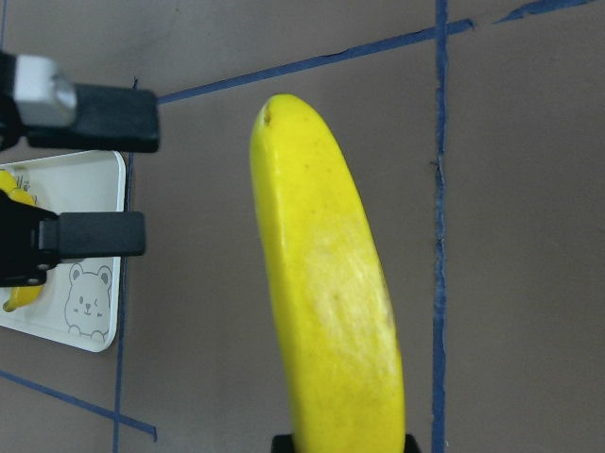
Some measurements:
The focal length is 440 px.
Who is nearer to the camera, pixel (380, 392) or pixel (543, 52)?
pixel (380, 392)
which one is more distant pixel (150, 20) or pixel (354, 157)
pixel (150, 20)
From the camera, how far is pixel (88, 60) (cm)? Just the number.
63.9
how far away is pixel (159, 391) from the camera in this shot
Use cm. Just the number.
50.9
